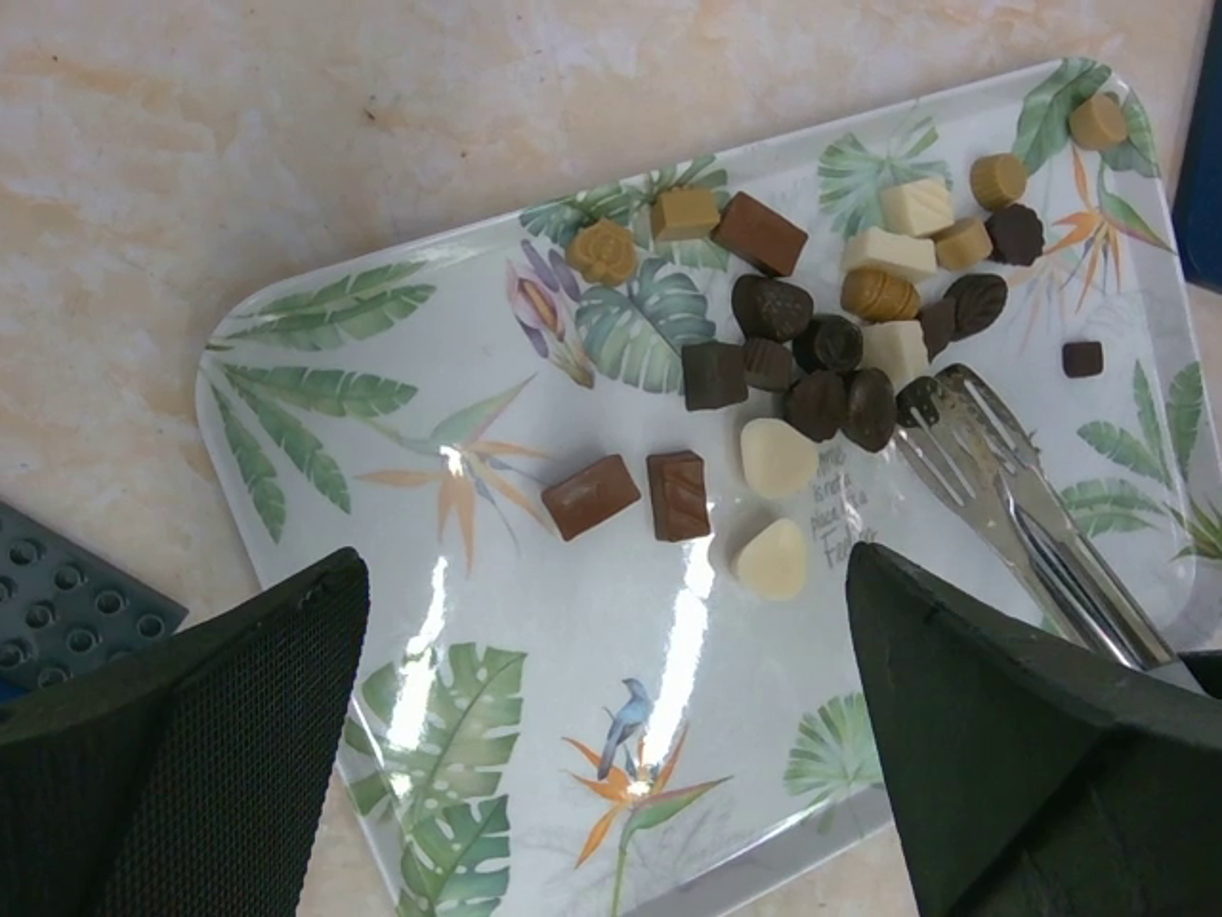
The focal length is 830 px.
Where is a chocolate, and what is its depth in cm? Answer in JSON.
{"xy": [596, 491], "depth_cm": 32.2}
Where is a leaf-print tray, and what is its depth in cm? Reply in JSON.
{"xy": [608, 755], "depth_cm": 35.0}
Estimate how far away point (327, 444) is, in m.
0.31
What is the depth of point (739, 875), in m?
0.37
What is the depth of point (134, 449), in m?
0.30
